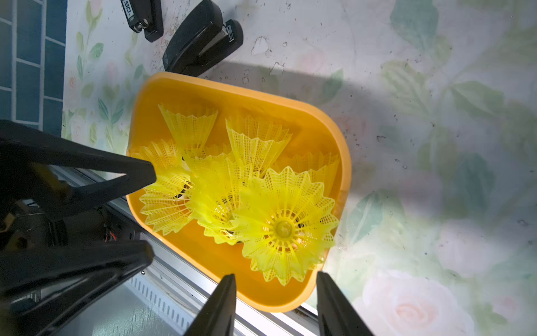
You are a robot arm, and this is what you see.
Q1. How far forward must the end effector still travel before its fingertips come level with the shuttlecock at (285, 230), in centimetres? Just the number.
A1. 4.2

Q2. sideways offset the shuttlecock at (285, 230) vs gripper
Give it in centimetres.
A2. right by 1.0

